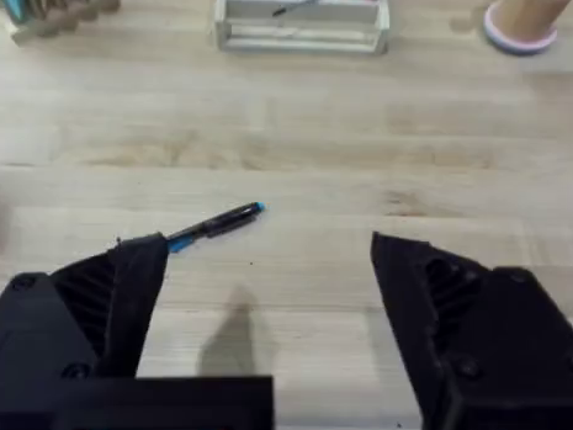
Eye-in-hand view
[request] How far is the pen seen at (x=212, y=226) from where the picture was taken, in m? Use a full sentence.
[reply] The estimated depth of the pen seen at (x=212, y=226) from the camera is 0.402 m.
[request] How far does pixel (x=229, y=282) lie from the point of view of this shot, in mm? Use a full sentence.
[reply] Relative to the camera, pixel (x=229, y=282) sits at a depth of 390 mm.
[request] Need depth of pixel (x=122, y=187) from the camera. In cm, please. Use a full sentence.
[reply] Pixel (x=122, y=187) sits 41.9 cm from the camera.
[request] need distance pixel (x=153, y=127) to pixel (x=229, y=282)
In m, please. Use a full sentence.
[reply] Pixel (x=229, y=282) lies at a distance from pixel (x=153, y=127) of about 0.180 m.
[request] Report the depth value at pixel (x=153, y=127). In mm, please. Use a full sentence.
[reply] The camera is separated from pixel (x=153, y=127) by 449 mm.
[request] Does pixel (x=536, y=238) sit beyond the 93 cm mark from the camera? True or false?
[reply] False.
